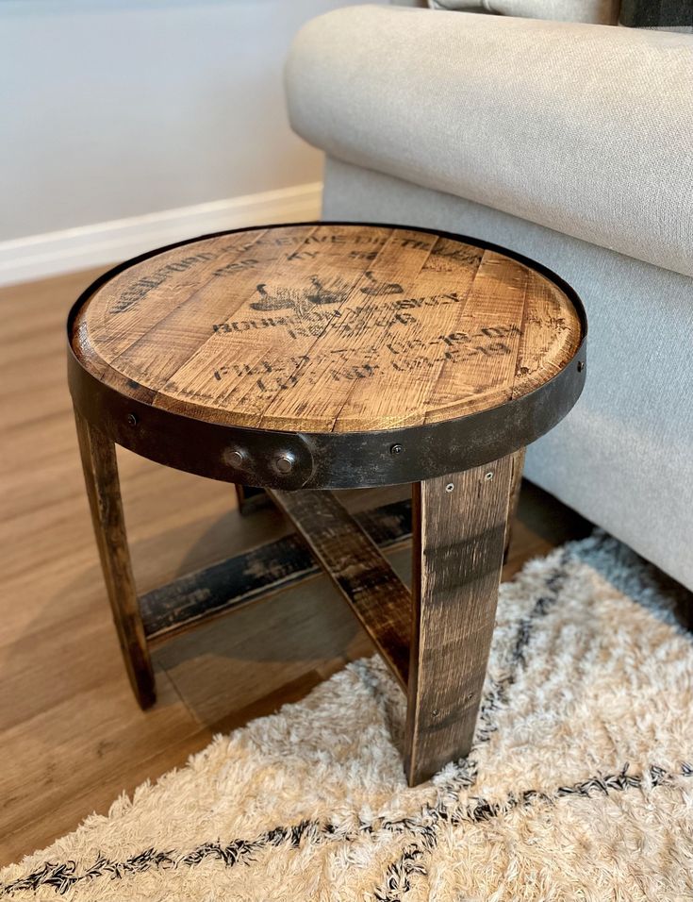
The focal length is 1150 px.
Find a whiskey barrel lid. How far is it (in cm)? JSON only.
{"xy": [328, 329], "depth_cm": 123.1}
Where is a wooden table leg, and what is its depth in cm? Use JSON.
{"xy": [453, 609], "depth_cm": 123.8}
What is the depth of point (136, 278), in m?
1.36
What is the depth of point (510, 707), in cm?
146.4
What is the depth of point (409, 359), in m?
1.17
